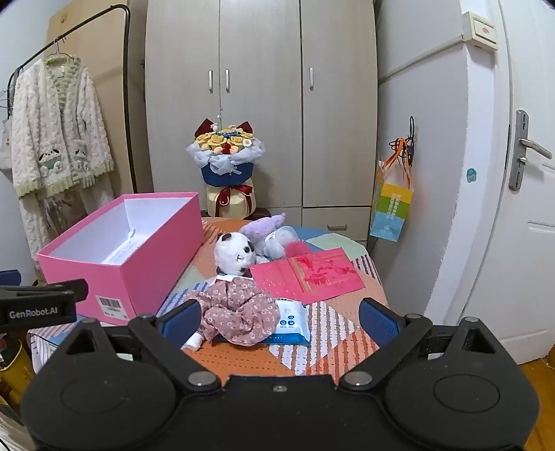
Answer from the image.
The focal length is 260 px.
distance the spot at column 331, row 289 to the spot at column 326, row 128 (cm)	90.1
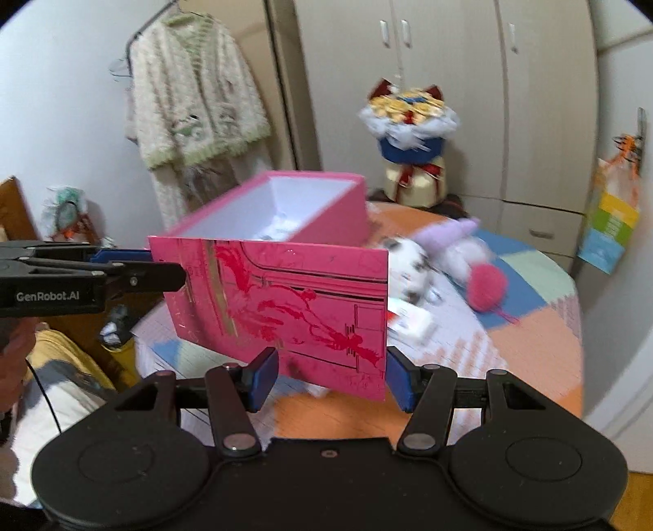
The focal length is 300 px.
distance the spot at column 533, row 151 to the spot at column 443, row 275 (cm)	79.7
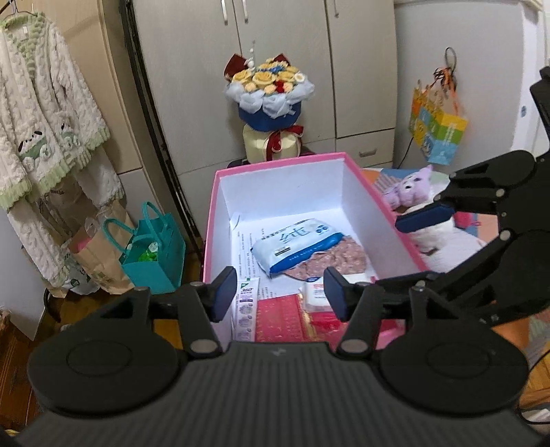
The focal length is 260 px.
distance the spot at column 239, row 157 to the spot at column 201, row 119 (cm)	22.8
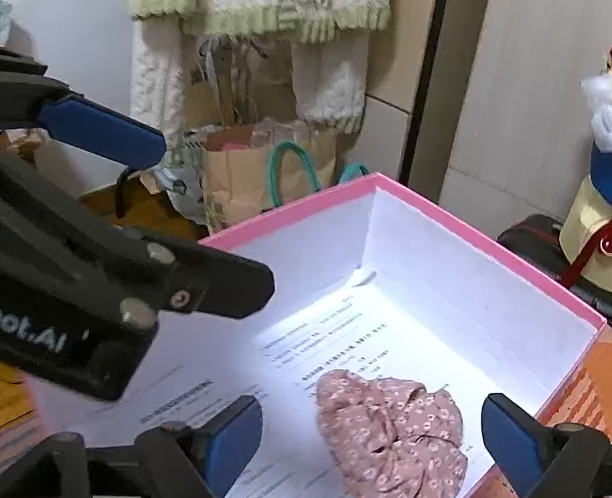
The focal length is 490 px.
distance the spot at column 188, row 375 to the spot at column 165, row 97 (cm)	77.9
